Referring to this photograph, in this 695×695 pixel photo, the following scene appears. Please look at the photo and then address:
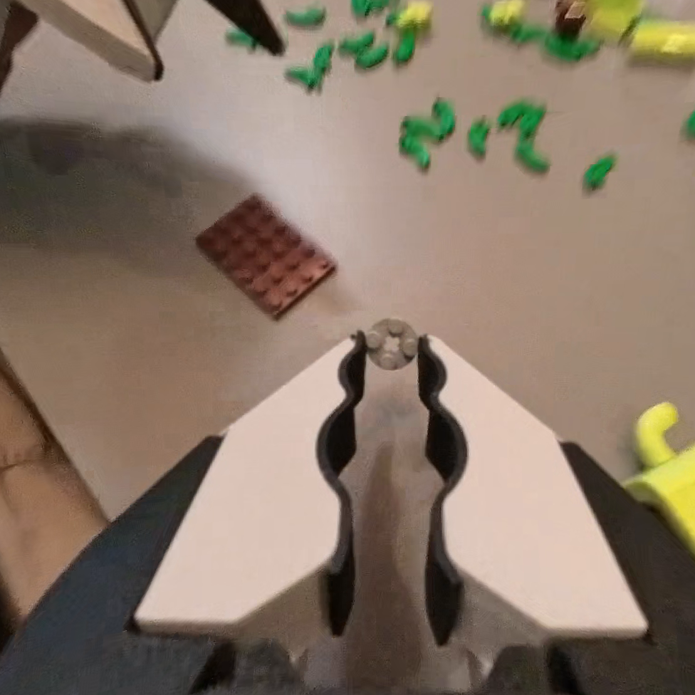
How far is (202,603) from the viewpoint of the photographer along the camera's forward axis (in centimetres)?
6.5

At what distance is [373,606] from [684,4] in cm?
30.6

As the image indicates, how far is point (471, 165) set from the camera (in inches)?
8.48

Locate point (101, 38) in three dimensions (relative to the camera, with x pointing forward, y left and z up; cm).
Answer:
(12.4, 5.3, 6.8)

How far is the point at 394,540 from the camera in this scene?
0.16m

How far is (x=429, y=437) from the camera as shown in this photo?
110mm

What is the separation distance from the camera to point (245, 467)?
0.289ft

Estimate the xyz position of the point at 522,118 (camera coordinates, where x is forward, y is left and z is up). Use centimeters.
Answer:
(22.1, -7.8, 9.9)

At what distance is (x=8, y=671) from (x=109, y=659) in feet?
0.04

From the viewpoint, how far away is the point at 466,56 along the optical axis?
241mm

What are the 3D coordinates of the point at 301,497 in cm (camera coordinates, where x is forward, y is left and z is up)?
(8.1, 0.7, -2.5)

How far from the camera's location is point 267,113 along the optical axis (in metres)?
0.24

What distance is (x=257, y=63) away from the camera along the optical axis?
0.819ft

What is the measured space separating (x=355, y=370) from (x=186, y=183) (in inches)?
5.62

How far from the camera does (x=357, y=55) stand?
0.25 meters
